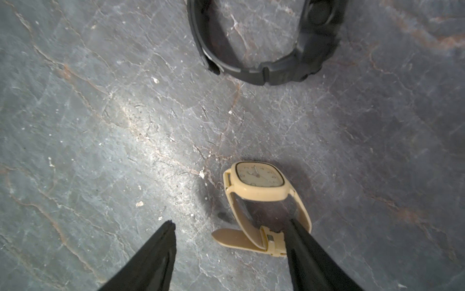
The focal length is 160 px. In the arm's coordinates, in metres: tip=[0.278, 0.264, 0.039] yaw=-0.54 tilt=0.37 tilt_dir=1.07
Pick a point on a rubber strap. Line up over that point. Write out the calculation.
Rubber strap: pixel (244, 220)
Where the gripper would land: (230, 208)
Gap right in the picture ≈ 0.008 m
Gap up in the picture ≈ 0.002 m
Picture right, in the arm's axes = (cos(yaw), sin(yaw)) = (cos(-0.54), sin(-0.54)) = (0.858, -0.514)
Picture up, in the arm's axes = (-sin(yaw), cos(yaw)) = (0.514, 0.858)
Move = gap right · picture right + gap up · picture up = 0.008 · (0.858, -0.514) + 0.002 · (0.514, 0.858) = (0.008, -0.002) m
Goal = tip + move = (0.278, 0.264) + (0.008, -0.002) = (0.286, 0.262) m
Distance to move = √(0.008² + (-0.002)²) = 0.008 m
Lined up before moving (within 0.02 m)? 0.008 < 0.02, so yes
